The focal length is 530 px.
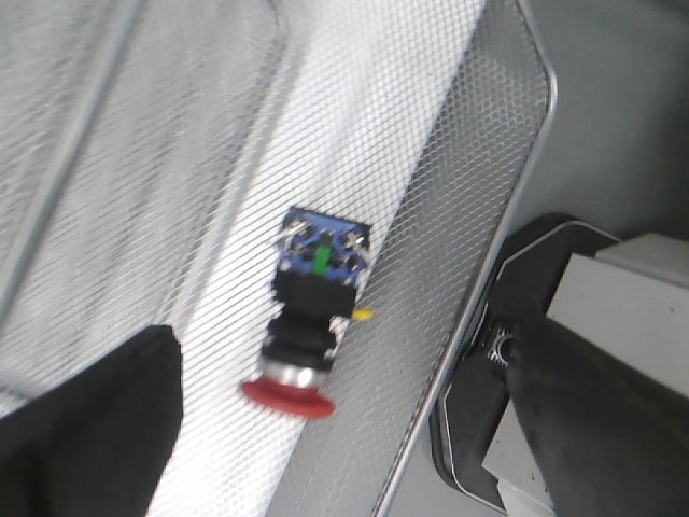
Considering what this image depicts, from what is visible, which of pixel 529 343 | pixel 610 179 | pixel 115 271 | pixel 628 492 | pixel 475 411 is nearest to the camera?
pixel 628 492

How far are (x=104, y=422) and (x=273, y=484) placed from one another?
0.269 metres

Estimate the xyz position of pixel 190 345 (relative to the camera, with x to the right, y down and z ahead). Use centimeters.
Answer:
(-9.4, 6.7, 32.2)

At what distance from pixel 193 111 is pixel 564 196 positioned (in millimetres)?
980

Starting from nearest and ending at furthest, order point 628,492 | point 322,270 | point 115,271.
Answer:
point 628,492, point 322,270, point 115,271

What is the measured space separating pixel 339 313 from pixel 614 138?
1.121 metres

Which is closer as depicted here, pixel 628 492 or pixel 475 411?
pixel 628 492

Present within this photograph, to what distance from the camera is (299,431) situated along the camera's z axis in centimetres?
32.0

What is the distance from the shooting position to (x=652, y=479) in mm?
72

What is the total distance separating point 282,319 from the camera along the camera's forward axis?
0.209 meters

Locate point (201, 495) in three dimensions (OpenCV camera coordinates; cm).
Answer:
(-8.6, 15.6, 31.7)

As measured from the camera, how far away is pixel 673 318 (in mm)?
712

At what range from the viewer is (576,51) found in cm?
113.6

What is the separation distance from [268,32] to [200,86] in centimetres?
5.2

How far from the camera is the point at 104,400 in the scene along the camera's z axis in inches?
3.10

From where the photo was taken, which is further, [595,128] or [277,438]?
[595,128]

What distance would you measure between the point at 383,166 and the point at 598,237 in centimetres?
82.7

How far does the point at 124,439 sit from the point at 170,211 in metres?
0.248

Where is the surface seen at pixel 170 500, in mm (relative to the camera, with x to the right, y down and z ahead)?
(-104, 158, 317)

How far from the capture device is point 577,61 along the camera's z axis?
3.731 ft

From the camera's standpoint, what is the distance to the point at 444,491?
1084 mm

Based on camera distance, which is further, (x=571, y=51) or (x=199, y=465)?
(x=571, y=51)

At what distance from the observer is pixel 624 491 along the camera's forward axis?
7.8 centimetres
